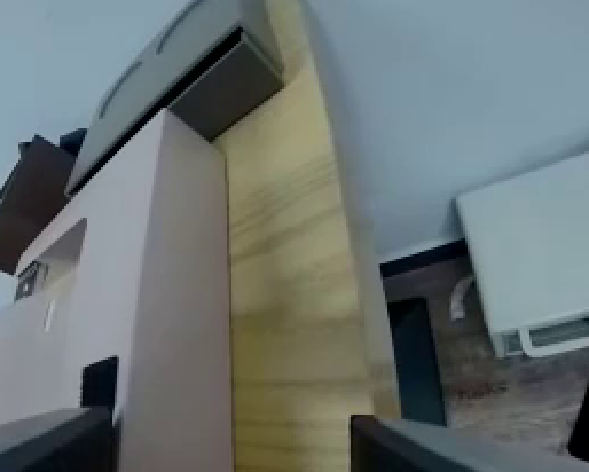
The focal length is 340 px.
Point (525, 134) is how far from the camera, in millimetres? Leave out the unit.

517

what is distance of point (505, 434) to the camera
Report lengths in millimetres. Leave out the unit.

639

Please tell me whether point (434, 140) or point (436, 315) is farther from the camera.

point (436, 315)

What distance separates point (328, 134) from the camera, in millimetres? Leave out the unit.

191

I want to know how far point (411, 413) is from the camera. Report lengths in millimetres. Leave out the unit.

739

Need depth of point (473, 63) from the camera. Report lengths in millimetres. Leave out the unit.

424

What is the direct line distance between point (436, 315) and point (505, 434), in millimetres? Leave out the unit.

309

